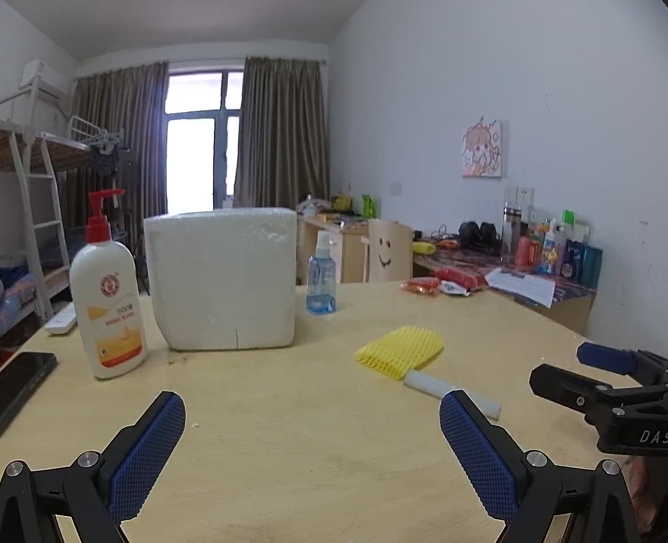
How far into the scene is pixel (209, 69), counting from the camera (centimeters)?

~301.9 cm

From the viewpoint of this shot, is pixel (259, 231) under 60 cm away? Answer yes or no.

Yes

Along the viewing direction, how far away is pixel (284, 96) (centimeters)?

~328.8 cm

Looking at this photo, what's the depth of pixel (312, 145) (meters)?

~3.519 m

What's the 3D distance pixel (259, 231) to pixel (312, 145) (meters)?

~3.533 m

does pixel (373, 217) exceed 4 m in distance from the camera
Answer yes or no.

No

